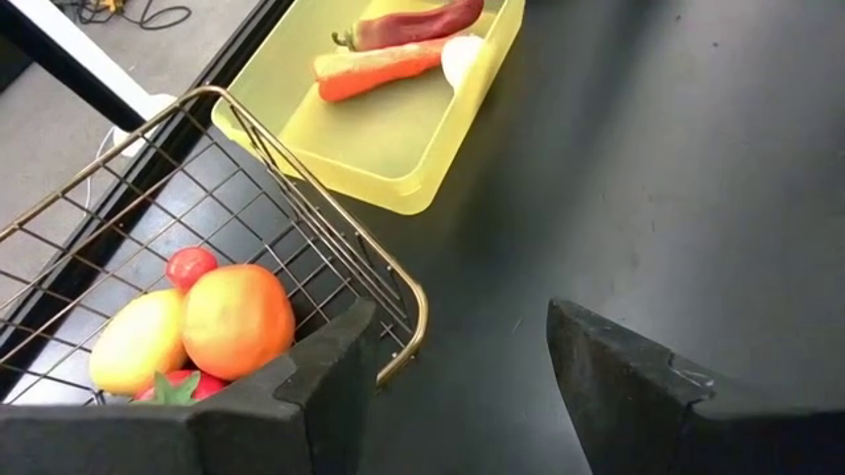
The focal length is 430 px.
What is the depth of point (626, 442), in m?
0.07
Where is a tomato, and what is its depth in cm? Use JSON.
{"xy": [192, 261], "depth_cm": 30.1}
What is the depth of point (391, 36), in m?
0.39
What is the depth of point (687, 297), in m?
0.28
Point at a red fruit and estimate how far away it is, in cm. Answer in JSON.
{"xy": [172, 391], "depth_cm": 25.2}
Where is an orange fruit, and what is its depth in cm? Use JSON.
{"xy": [239, 323], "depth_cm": 26.2}
